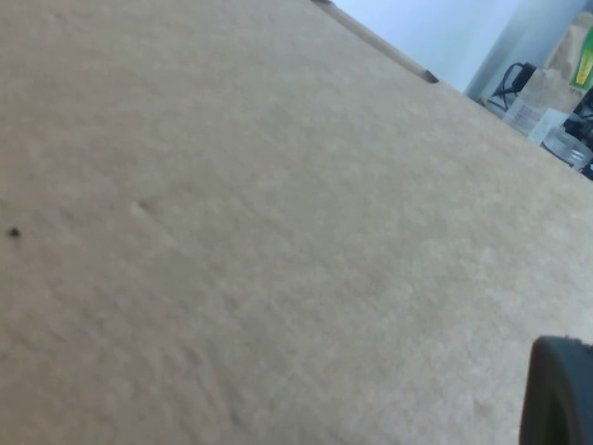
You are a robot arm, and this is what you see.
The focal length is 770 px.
farther from camera: the point at (272, 80) or the point at (551, 98)?
A. the point at (551, 98)
B. the point at (272, 80)
A
Is the point at (80, 267) or the point at (151, 210) the nearer one?
A. the point at (80, 267)
B. the point at (151, 210)
A
Estimate how far from the lens the point at (511, 375) is.
A. 18 cm
B. 11 cm
C. 50 cm
D. 30 cm
A
Camera-to-point at (313, 276) range?
A. 18 cm
B. 2 cm
C. 8 cm
D. 4 cm
A
What's the distance to the point at (24, 79) from the camera position?
A. 39 cm
B. 20 cm
B
